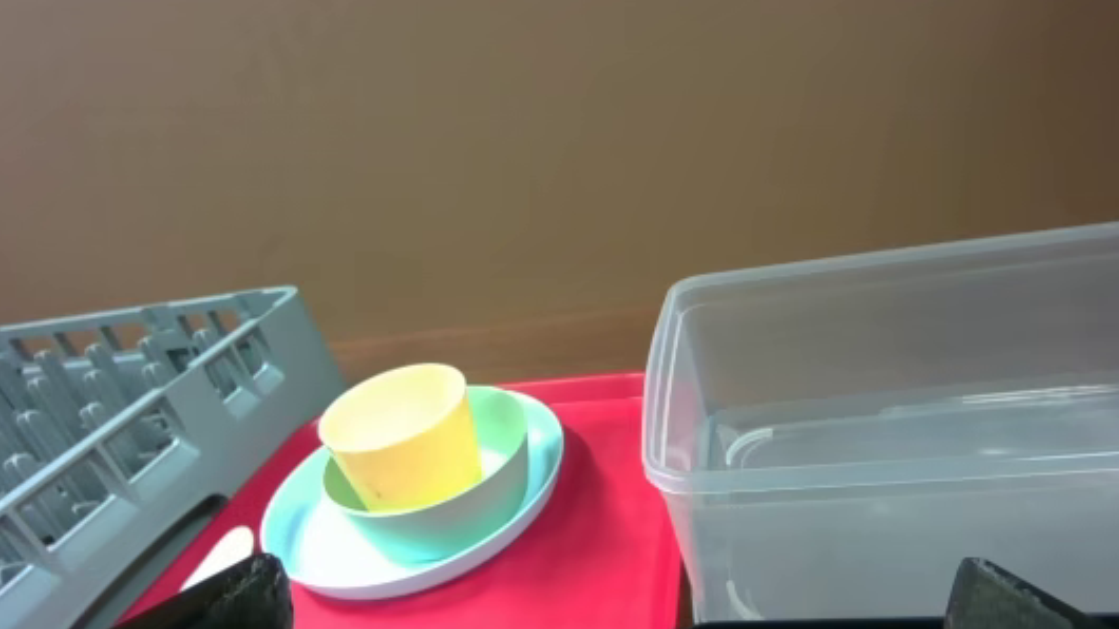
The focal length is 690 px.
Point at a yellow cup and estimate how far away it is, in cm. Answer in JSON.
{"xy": [397, 425], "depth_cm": 34.1}
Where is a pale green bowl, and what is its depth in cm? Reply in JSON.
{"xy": [425, 532], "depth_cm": 34.8}
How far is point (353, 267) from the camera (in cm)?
66.4
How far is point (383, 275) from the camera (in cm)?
66.3
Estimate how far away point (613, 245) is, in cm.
62.0
